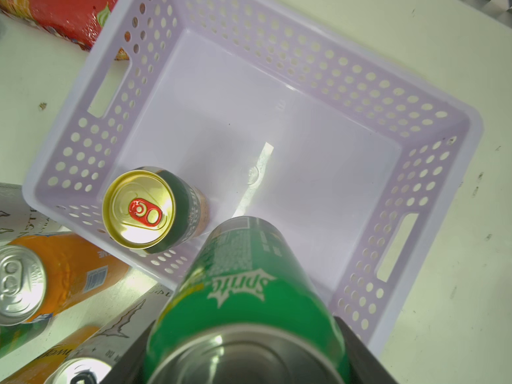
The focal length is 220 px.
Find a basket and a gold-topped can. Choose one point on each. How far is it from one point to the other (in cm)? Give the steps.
Basket: pixel (313, 140), depth ~ 27.6 cm
Gold-topped can: pixel (155, 210), depth ~ 16.5 cm
Gap across the image ~ 17.7 cm
Depth gap = 27.6 - 16.5 = 11.1 cm
Distance = sqrt(gap across the image**2 + depth gap**2) = sqrt(17.7**2 + 11.1**2) = 20.9 cm
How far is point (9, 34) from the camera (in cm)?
28.3
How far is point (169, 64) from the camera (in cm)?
28.1
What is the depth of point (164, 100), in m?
0.280
